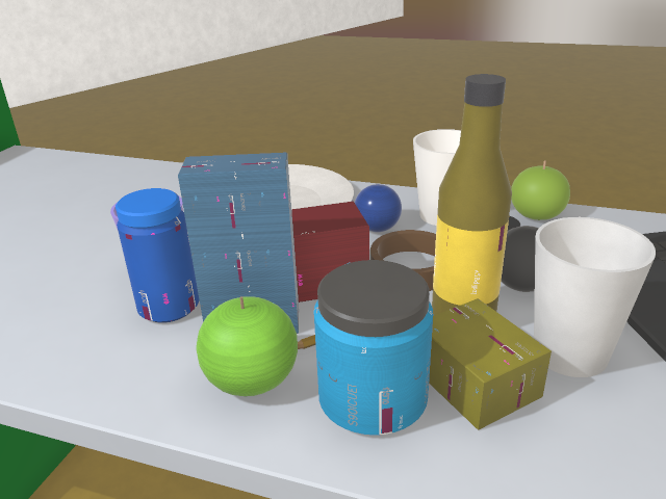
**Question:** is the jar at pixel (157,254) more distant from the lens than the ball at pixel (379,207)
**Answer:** No.

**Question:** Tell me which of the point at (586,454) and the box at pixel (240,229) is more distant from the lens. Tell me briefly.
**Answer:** The box at pixel (240,229) is further.

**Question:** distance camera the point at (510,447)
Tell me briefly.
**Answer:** About 446 millimeters from the camera.

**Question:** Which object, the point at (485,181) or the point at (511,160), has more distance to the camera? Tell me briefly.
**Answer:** The point at (511,160), by depth.

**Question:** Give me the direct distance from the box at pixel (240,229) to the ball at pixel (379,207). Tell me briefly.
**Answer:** Close to 232 millimeters.

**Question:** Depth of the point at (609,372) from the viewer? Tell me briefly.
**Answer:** 511 millimeters.

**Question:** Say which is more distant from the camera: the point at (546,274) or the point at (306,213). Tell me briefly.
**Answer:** Looks like the point at (306,213).

